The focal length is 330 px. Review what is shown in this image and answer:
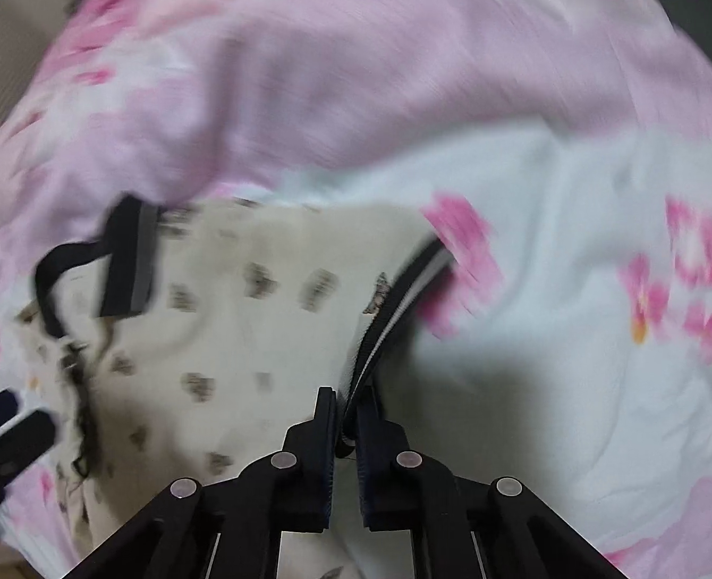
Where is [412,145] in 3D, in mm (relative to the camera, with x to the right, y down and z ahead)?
(31, -79, 167)

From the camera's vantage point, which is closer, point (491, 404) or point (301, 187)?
point (491, 404)

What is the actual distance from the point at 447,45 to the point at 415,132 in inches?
2.05

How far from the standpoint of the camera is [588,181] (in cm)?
14.1

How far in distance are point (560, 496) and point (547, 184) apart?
0.537 feet

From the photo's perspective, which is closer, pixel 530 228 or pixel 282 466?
pixel 282 466

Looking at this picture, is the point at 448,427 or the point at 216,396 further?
the point at 216,396

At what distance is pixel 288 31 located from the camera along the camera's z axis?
132 mm

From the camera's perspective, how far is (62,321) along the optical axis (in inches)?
7.82

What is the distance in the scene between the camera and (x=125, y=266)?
7.11 inches

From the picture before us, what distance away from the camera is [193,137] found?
0.176 metres

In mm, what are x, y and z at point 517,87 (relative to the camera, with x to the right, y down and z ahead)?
(81, -101, 127)

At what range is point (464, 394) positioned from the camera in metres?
0.144

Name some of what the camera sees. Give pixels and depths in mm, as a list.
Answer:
- shirt (243, 326): 176 mm
- bedspread (551, 315): 145 mm

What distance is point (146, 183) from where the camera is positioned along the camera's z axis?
19.8cm

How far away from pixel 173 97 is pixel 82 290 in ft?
0.533

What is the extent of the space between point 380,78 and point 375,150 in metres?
0.042

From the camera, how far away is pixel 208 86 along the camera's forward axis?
157 mm
